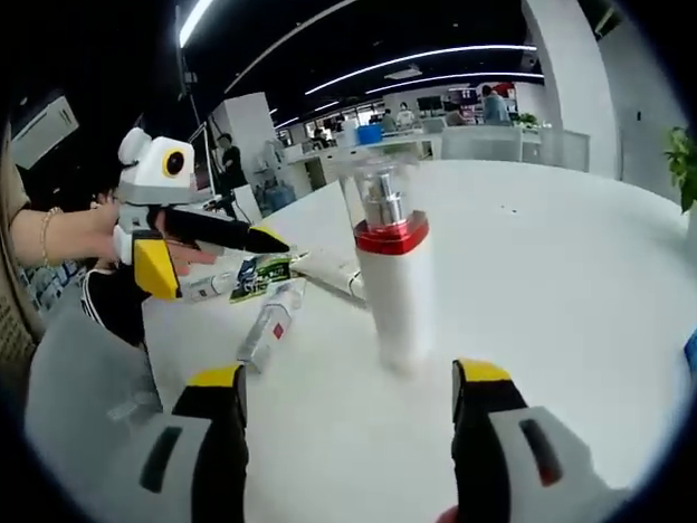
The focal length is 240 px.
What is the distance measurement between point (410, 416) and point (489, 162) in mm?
950

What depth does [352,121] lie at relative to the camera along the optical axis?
2.642 meters

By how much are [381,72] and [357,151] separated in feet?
12.445

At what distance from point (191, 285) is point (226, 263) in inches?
5.12

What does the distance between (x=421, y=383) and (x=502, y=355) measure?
7.6 centimetres

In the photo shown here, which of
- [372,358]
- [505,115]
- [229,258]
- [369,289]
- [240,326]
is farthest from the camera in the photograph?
[505,115]

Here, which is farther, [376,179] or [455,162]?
[455,162]

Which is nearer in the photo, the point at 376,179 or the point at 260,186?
the point at 376,179

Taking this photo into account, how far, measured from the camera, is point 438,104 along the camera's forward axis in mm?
4161

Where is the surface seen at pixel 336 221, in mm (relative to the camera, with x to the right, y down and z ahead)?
(-27, -91, 532)

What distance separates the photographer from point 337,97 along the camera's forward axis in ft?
15.792

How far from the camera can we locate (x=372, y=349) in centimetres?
21.3

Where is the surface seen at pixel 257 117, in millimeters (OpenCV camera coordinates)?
(-1876, -2961, 3927)

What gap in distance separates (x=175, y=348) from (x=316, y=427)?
0.268 metres

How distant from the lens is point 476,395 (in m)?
0.065

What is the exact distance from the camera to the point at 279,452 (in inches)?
5.34

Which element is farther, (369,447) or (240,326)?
(240,326)

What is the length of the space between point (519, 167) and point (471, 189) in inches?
14.80

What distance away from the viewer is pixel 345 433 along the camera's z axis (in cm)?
14.5

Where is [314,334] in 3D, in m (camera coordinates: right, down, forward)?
(-0.038, 0.081, 0.249)

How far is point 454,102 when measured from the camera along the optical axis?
364.3 centimetres

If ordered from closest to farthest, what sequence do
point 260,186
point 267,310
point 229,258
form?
point 267,310 < point 229,258 < point 260,186

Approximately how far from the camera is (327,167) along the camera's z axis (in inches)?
115.57
